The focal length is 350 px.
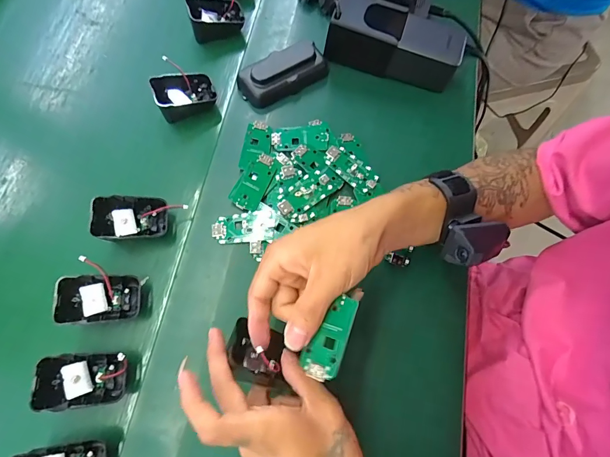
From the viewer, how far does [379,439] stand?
0.317 m

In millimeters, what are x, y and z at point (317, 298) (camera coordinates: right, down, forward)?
(9, 50, 253)

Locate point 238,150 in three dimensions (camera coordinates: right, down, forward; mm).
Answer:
(-76, -90, 401)

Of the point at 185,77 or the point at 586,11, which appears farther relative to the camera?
the point at 586,11

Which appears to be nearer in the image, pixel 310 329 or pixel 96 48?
pixel 310 329

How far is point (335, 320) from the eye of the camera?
263 millimetres

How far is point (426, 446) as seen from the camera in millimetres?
312

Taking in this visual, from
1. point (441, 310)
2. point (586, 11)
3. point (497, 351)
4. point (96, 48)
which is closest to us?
point (441, 310)

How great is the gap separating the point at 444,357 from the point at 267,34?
43.4 centimetres

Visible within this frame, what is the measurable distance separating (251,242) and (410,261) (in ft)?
0.551

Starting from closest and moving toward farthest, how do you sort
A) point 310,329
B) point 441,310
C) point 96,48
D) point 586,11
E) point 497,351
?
1. point 310,329
2. point 441,310
3. point 497,351
4. point 96,48
5. point 586,11

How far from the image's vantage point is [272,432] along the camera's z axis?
0.744 ft

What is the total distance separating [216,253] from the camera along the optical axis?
0.361 m

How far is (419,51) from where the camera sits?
15.60 inches

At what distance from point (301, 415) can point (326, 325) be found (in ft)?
0.208

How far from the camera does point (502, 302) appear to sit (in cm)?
43.5

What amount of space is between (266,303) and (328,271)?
6.2cm

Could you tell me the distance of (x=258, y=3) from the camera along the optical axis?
49.6 centimetres

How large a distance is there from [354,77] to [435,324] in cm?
30.9

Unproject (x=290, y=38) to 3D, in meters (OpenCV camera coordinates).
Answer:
(-0.019, -0.247, 0.455)

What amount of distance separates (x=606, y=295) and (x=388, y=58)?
330 mm

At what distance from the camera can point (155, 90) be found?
39.0 centimetres

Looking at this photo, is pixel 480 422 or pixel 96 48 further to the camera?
pixel 96 48
